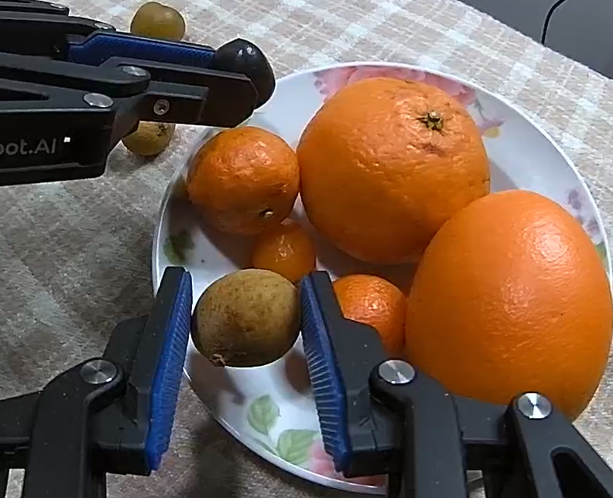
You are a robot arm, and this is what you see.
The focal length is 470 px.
How long would a straight line from the small brownish-yellow fruit at <246, 320> to the spot at pixel <456, 336> be? A rough figure will do. -> around 5 centimetres
Between the spot at pixel <457, 355> and the spot at pixel <127, 236>, what's the distance? A rough figure will do. -> around 15 centimetres
whats closer to the camera the spot at pixel <209, 67> or the spot at pixel <457, 355> -> the spot at pixel <457, 355>
nearer the camera? the small brownish-yellow fruit at <246, 320> or the spot at pixel <345, 420> -> the spot at pixel <345, 420>
Is it the spot at pixel <456, 336> or the spot at pixel <127, 236> that's farther from the camera? -> the spot at pixel <127, 236>
